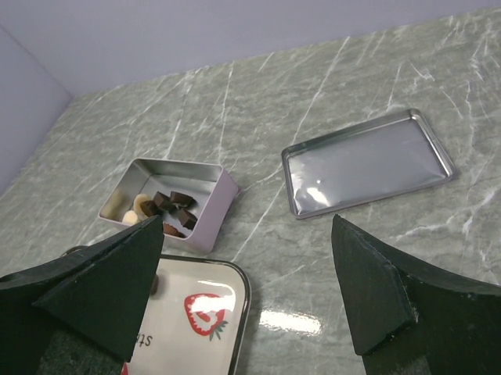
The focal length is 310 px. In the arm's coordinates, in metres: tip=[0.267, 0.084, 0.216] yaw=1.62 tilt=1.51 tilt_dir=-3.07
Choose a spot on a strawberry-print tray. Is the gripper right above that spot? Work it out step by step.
Strawberry-print tray: pixel (190, 335)
Spot straight below the gripper: (334, 319)
Gap right in the picture ≈ -0.164 m
Gap up in the picture ≈ -0.005 m
Picture right, in the arm's axes = (cos(yaw), sin(yaw)) = (cos(1.62), sin(1.62)) = (-0.049, 0.999)
Picture up, in the arm's axes = (-sin(yaw), cos(yaw)) = (-0.999, -0.049)
Move = gap right × picture right + gap up × picture up = -0.164 × (-0.049, 0.999) + (-0.005) × (-0.999, -0.049) = (0.013, -0.164) m
Target = tip + move = (0.267, 0.084) + (0.013, -0.164) = (0.280, -0.080) m
Distance to move = √(0.013² + (-0.164)²) = 0.165 m
Lined up (within 0.02 m)? 0.165 ≥ 0.02, so no
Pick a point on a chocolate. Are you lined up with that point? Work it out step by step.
Chocolate: pixel (189, 219)
Spot straight below the gripper: (334, 319)
Gap right in the picture ≈ -0.173 m
Gap up in the picture ≈ 0.138 m
Picture right, in the arm's axes = (cos(yaw), sin(yaw)) = (cos(1.62), sin(1.62)) = (-0.049, 0.999)
Picture up, in the arm's axes = (-sin(yaw), cos(yaw)) = (-0.999, -0.049)
Move = gap right × picture right + gap up × picture up = -0.173 × (-0.049, 0.999) + 0.138 × (-0.999, -0.049) = (-0.129, -0.180) m
Target = tip + move = (0.267, 0.084) + (-0.129, -0.180) = (0.138, -0.096) m
Distance to move = √((-0.129)² + (-0.180)²) = 0.221 m
Lined up (within 0.02 m)? 0.221 ≥ 0.02, so no
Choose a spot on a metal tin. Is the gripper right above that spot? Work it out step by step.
Metal tin: pixel (183, 173)
Spot straight below the gripper: (334, 319)
Gap right in the picture ≈ -0.206 m
Gap up in the picture ≈ 0.234 m
Picture right, in the arm's axes = (cos(yaw), sin(yaw)) = (cos(1.62), sin(1.62)) = (-0.049, 0.999)
Picture up, in the arm's axes = (-sin(yaw), cos(yaw)) = (-0.999, -0.049)
Move = gap right × picture right + gap up × picture up = -0.206 × (-0.049, 0.999) + 0.234 × (-0.999, -0.049) = (-0.224, -0.217) m
Target = tip + move = (0.267, 0.084) + (-0.224, -0.217) = (0.043, -0.133) m
Distance to move = √((-0.224)² + (-0.217)²) = 0.312 m
Lined up (within 0.02 m)? 0.312 ≥ 0.02, so no
